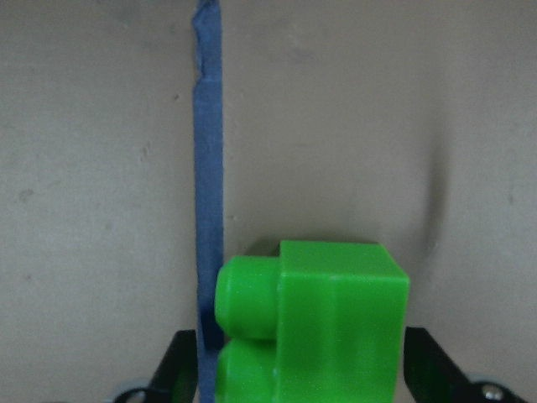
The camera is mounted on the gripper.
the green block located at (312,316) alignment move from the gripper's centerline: 0.1 centimeters right, then 2.8 centimeters up
